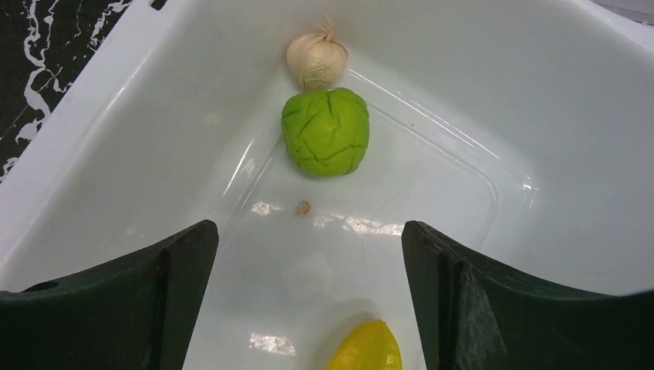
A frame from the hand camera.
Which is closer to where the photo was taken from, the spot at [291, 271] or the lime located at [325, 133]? the lime located at [325, 133]
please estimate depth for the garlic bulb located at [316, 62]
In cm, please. 25.8 cm
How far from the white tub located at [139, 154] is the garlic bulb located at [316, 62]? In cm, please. 14.6 cm
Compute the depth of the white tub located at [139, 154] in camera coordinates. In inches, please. 6.9 in
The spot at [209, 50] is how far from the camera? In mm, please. 183 mm
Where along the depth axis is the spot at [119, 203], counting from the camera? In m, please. 0.179 m
